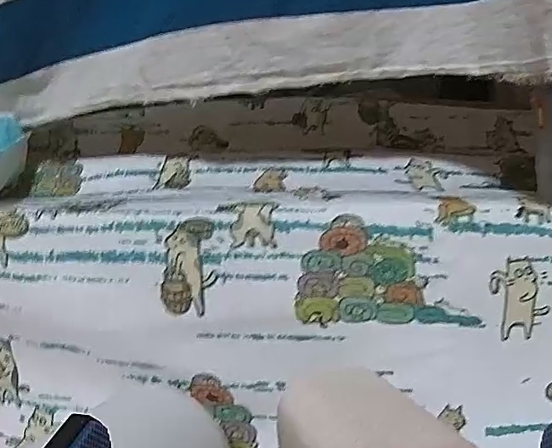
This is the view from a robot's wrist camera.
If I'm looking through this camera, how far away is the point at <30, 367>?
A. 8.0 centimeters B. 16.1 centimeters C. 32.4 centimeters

C

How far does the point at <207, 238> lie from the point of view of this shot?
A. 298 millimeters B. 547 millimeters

A

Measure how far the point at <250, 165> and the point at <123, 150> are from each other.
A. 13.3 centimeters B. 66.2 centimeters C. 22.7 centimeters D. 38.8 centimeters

A

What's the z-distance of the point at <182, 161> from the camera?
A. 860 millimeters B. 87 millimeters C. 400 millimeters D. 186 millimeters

C

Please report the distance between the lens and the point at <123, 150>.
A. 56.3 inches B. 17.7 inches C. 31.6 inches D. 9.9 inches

B

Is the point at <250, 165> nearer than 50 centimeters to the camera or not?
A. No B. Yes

B

